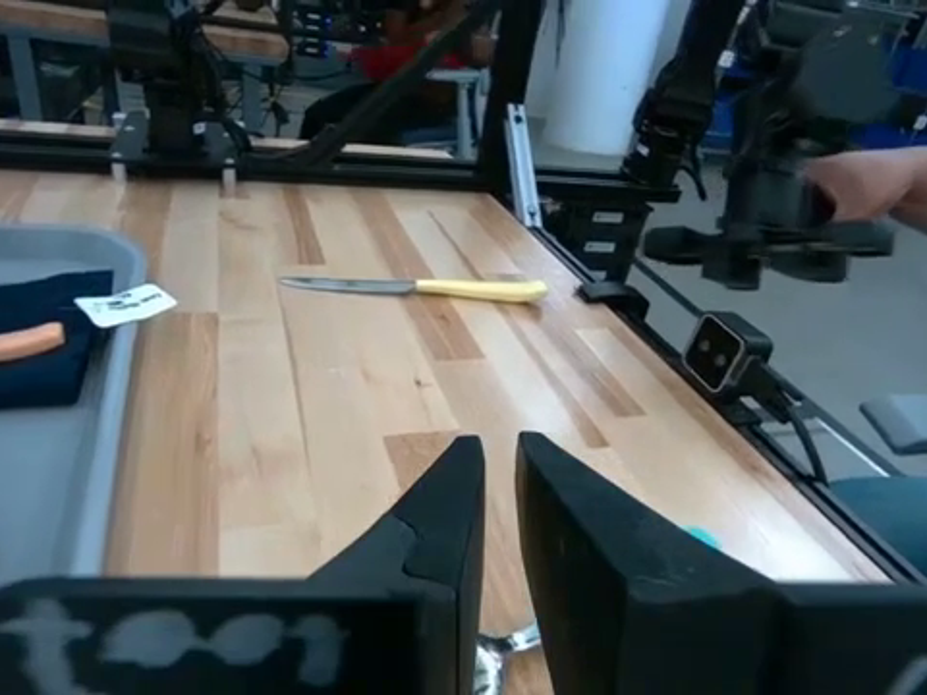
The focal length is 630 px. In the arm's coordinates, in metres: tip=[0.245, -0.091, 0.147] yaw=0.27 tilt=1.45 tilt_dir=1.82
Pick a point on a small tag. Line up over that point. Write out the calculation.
Small tag: at (145, 300)
Going straight down, the gripper lands: below the image
Error right in the image ≈ -0.185 m
Error up in the image ≈ 0.269 m
Image right, in the arm's axes = (cos(yaw), sin(yaw)) = (cos(0.27), sin(0.27)) = (0.964, 0.267)
Image up, in the arm's axes = (-sin(yaw), cos(yaw)) = (-0.267, 0.964)
Move = error right × image right + error up × image up = -0.185 × (0.964, 0.267) + 0.269 × (-0.267, 0.964) = (-0.250, 0.210) m
New position = tip + move = (0.245, -0.091) + (-0.250, 0.210) = (-0.005, 0.119) m
Length of the move = √((-0.250)² + 0.210²) = 0.326 m
Already lined up (within 0.02 m)? 0.326 ≥ 0.02, so no
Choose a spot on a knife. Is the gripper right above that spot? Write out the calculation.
Knife: at (518, 290)
Going straight down, the gripper lands: below the image
Error right in the image ≈ 0.065 m
Error up in the image ≈ 0.400 m
Image right, in the arm's axes = (cos(yaw), sin(yaw)) = (cos(0.27), sin(0.27)) = (0.964, 0.267)
Image up, in the arm's axes = (-sin(yaw), cos(yaw)) = (-0.267, 0.964)
Move = error right × image right + error up × image up = 0.065 × (0.964, 0.267) + 0.400 × (-0.267, 0.964) = (-0.044, 0.403) m
New position = tip + move = (0.245, -0.091) + (-0.044, 0.403) = (0.201, 0.312) m
Length of the move = √((-0.044)² + 0.403²) = 0.405 m
Lined up (within 0.02 m)? 0.405 ≥ 0.02, so no
